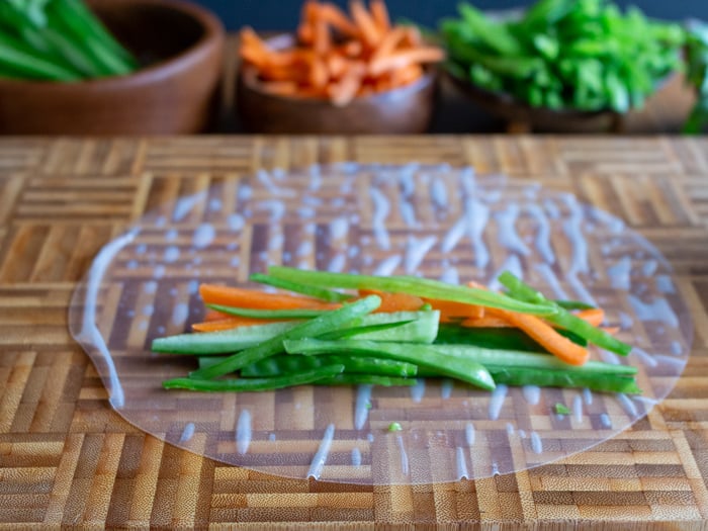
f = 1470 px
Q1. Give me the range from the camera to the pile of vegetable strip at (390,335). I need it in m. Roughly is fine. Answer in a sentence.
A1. The distance from the camera to the pile of vegetable strip at (390,335) comes out to 0.52 m.

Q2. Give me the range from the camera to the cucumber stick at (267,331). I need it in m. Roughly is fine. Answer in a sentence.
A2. The distance from the camera to the cucumber stick at (267,331) comes out to 0.53 m.

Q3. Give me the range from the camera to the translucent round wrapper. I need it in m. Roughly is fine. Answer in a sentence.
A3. The distance from the camera to the translucent round wrapper comes out to 0.60 m.

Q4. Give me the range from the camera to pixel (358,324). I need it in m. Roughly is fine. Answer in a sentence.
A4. The distance from the camera to pixel (358,324) comes out to 0.52 m.

